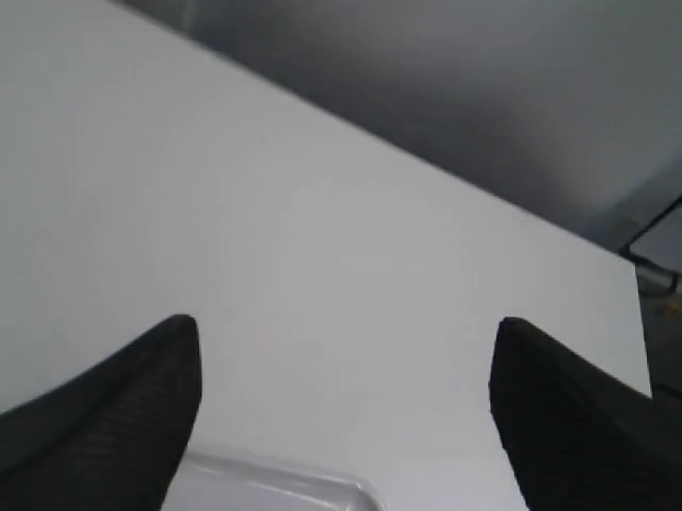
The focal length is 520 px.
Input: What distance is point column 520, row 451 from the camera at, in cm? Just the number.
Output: 10.4
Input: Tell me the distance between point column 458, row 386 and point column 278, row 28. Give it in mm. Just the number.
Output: 451
